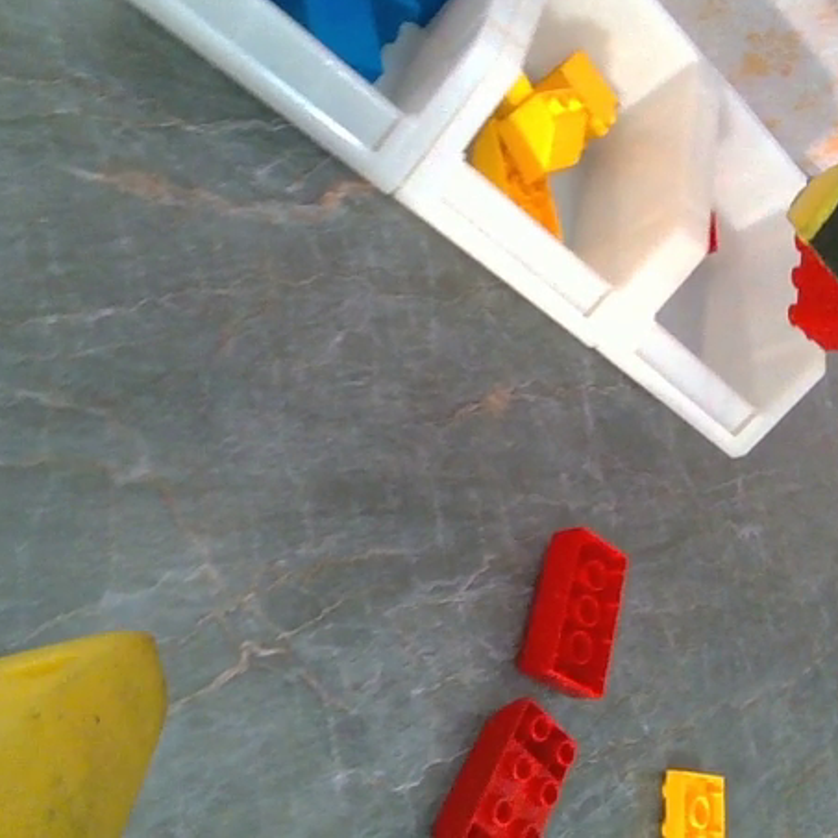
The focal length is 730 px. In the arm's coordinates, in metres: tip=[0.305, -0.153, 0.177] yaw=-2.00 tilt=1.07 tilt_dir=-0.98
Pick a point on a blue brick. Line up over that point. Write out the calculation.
Blue brick: pixel (332, 10)
Going straight down, the gripper lands at: (123, 685)
Error right in the image ≈ 0.021 m
Error up in the image ≈ 0.248 m
Image right, in the arm's axes = (cos(yaw), sin(yaw)) = (cos(-2.00), sin(-2.00)) = (-0.416, -0.909)
Image up, in the arm's axes = (-sin(yaw), cos(yaw)) = (0.909, -0.416)
Move = error right × image right + error up × image up = 0.021 × (-0.416, -0.909) + 0.248 × (0.909, -0.416) = (0.217, -0.122) m
New position = tip + move = (0.305, -0.153) + (0.217, -0.122) = (0.522, -0.275) m
Length of the move = √(0.217² + (-0.122)²) = 0.249 m
Lined up already (within 0.02 m)? 0.249 ≥ 0.02, so no
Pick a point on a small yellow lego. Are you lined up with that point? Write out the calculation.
Small yellow lego: pixel (692, 787)
Going straight down, the gripper lands at: (123, 685)
Error right in the image ≈ 0.254 m
Error up in the image ≈ -0.043 m
Image right, in the arm's axes = (cos(yaw), sin(yaw)) = (cos(-2.00), sin(-2.00)) = (-0.416, -0.909)
Image up, in the arm's axes = (-sin(yaw), cos(yaw)) = (0.909, -0.416)
Move = error right × image right + error up × image up = 0.254 × (-0.416, -0.909) + (-0.043) × (0.909, -0.416) = (-0.145, -0.213) m
New position = tip + move = (0.305, -0.153) + (-0.145, -0.213) = (0.160, -0.366) m
Length of the move = √((-0.145)² + (-0.213)²) = 0.258 m
Lined up (within 0.02 m)? 0.258 ≥ 0.02, so no
